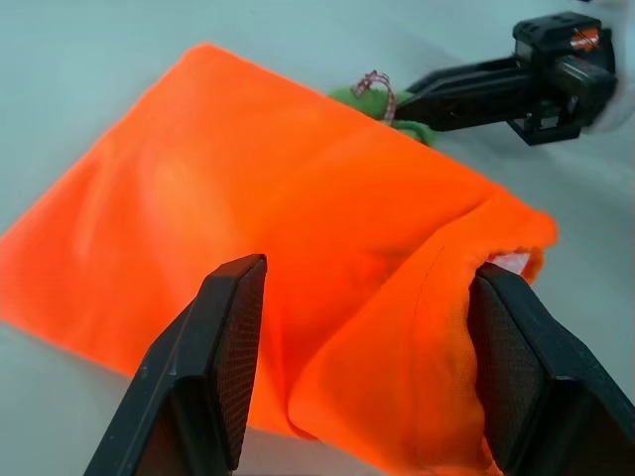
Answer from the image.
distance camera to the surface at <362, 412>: 87 millimeters
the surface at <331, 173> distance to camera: 143 millimeters
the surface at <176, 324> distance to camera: 70 millimeters
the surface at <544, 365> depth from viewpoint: 63 millimeters
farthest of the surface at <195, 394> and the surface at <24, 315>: the surface at <24, 315>
